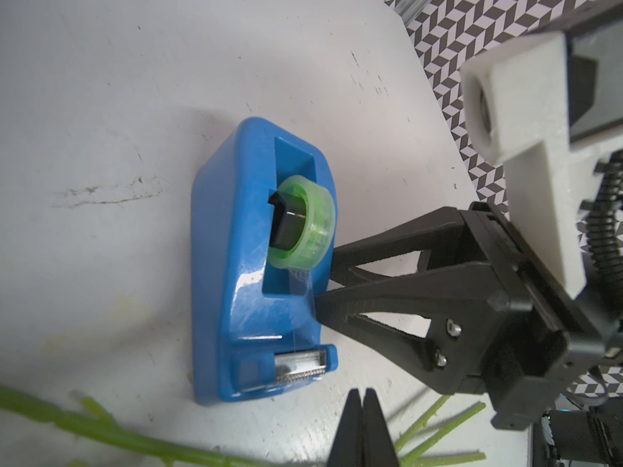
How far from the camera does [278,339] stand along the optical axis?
11.6cm

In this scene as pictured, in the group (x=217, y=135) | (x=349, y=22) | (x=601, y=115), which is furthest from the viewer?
(x=349, y=22)

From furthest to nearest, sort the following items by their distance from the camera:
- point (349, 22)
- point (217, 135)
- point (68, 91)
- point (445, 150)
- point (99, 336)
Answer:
1. point (445, 150)
2. point (349, 22)
3. point (217, 135)
4. point (68, 91)
5. point (99, 336)

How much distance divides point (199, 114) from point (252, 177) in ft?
0.253

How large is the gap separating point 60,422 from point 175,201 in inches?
3.39

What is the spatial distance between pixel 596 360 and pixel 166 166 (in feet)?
0.640

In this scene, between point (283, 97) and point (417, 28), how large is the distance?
54.4 centimetres

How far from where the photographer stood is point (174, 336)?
117 millimetres

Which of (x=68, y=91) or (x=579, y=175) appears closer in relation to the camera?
(x=579, y=175)

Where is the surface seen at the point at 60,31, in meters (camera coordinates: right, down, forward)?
(-0.111, -0.084, 0.131)

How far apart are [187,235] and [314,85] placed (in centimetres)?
19.1

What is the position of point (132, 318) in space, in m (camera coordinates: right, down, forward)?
(-0.071, 0.032, 0.111)

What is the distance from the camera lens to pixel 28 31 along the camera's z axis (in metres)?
0.123

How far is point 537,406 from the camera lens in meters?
0.096

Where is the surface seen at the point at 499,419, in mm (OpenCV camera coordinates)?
(83, 77, 106)

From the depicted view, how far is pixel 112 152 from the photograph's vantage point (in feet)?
0.416

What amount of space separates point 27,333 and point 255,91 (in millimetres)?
177

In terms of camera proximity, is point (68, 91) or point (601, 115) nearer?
point (601, 115)

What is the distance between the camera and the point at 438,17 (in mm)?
547

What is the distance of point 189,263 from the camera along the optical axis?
0.428 feet

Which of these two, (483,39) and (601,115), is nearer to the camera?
(601,115)

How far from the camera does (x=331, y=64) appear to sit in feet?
0.949

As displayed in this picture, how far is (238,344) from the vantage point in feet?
0.349
